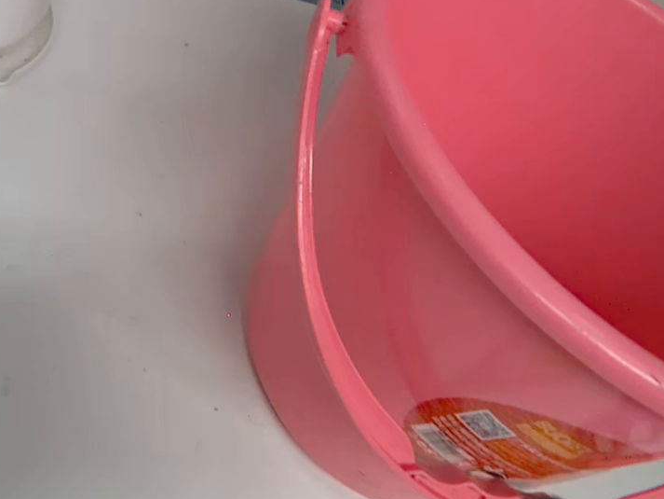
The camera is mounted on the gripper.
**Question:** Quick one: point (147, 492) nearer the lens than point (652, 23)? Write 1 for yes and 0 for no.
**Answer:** 1

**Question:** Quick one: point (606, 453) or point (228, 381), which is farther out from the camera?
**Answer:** Point (228, 381).

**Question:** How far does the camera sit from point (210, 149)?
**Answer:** 38 centimetres.

